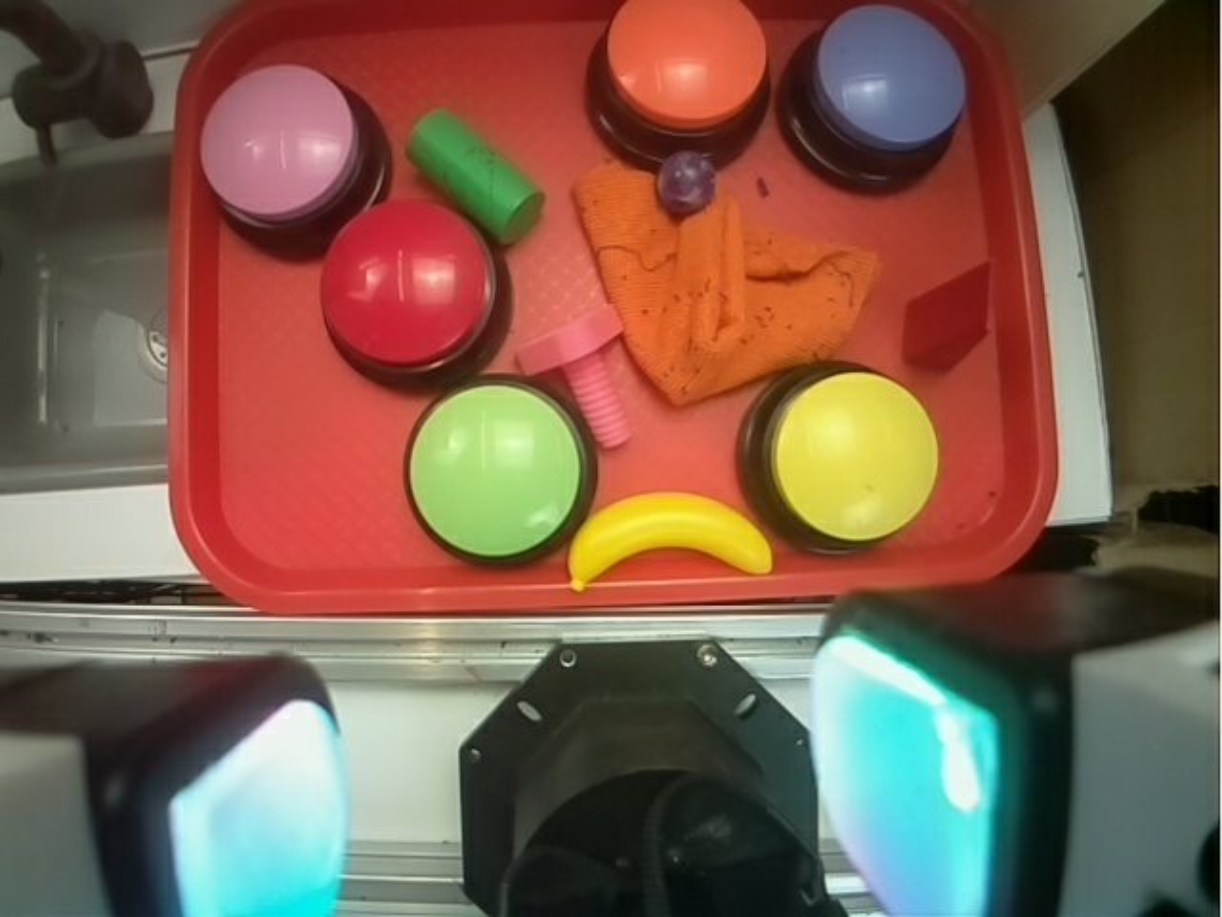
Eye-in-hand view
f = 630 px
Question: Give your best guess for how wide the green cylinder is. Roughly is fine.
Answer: My estimate is 3 centimetres.

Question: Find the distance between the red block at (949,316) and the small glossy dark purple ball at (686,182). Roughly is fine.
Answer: Best guess: 13 centimetres.

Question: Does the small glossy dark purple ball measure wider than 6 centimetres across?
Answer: Nope

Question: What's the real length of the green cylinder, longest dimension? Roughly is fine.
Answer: Roughly 7 centimetres.

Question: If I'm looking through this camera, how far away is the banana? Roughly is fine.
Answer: Looks like 27 centimetres.

